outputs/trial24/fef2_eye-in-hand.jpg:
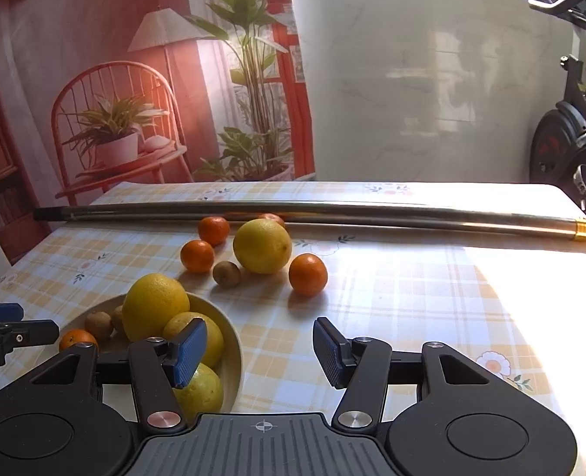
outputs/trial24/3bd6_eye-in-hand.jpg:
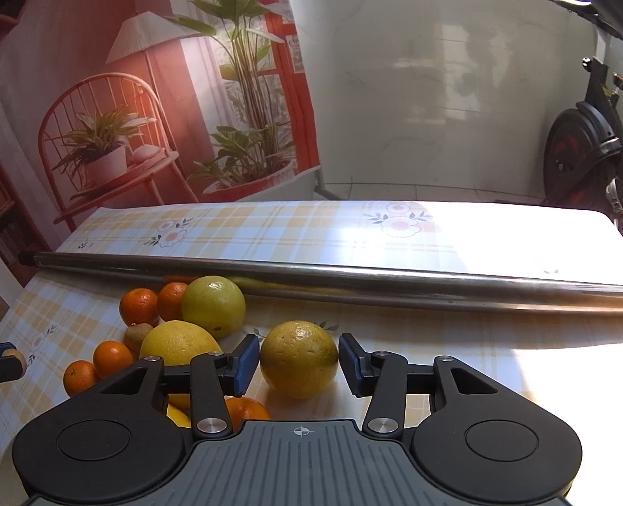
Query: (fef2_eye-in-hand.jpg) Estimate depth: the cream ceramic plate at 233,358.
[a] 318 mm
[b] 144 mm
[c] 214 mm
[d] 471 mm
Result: c
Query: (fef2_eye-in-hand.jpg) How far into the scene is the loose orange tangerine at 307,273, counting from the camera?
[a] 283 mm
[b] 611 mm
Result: a
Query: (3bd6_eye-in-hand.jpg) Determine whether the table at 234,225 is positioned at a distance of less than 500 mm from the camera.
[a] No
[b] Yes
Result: b
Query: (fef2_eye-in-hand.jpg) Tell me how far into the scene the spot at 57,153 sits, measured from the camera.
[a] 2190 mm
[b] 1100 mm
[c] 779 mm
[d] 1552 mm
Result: c
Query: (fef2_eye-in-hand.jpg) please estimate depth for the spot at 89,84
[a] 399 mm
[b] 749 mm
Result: b
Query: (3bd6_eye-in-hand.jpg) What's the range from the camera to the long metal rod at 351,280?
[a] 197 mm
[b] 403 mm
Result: a
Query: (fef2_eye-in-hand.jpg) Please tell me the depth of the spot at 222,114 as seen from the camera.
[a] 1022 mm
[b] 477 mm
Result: a
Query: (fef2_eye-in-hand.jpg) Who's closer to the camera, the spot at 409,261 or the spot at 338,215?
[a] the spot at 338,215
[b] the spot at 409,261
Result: b
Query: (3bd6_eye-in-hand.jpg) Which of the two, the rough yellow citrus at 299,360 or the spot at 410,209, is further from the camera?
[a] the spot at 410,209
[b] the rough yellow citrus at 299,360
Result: a
